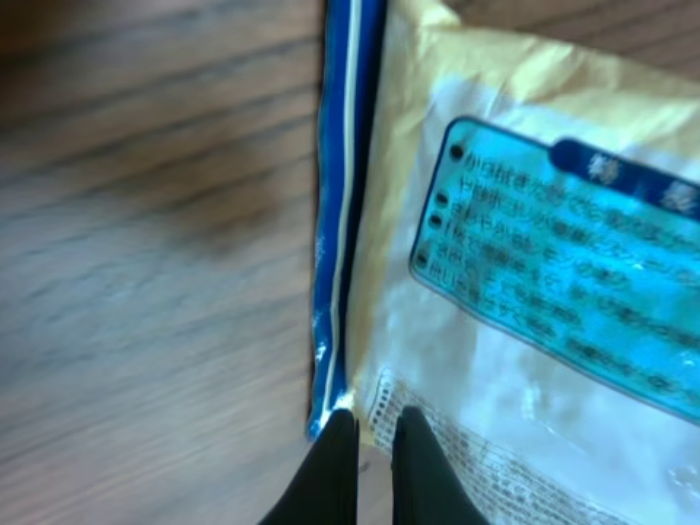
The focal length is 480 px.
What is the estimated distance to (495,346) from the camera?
107 mm

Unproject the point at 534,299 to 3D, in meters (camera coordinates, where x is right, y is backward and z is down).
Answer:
(0.039, -0.098, 0.008)

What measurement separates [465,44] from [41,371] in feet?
0.341

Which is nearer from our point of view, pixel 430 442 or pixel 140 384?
pixel 430 442

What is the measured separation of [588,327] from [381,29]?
73 mm

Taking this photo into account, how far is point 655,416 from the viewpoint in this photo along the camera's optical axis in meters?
0.094

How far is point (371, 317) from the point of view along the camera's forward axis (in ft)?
0.400

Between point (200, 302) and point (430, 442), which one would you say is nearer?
point (430, 442)

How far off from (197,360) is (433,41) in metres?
0.087

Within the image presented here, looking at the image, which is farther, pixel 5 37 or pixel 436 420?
pixel 436 420

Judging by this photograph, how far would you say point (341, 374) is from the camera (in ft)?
0.437

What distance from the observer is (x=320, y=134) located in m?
0.093

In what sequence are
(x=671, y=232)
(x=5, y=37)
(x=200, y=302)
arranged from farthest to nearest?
(x=200, y=302), (x=671, y=232), (x=5, y=37)

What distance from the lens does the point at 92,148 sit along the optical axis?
0.245 ft

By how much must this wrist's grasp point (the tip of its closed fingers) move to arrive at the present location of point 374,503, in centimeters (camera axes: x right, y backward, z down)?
(0.8, -12.3, 7.8)

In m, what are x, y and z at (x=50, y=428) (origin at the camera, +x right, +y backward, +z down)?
(-0.064, -0.104, 0.036)

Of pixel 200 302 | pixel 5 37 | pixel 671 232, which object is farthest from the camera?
pixel 200 302

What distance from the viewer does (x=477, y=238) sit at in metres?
0.099

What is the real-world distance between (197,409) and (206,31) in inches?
3.58

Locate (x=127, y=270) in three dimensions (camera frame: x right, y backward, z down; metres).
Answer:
(-0.042, -0.090, 0.002)

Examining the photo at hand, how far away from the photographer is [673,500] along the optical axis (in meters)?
0.098

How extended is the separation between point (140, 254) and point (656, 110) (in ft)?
0.322

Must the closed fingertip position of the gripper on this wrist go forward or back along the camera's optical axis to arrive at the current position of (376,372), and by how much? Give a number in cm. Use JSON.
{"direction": "forward", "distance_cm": 3.2}

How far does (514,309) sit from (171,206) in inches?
2.85

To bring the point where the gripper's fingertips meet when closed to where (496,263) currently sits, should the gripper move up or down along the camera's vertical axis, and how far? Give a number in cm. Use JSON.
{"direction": "up", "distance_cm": 3.4}

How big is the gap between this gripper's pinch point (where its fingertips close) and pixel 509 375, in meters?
0.037

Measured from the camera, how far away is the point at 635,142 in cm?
8.2
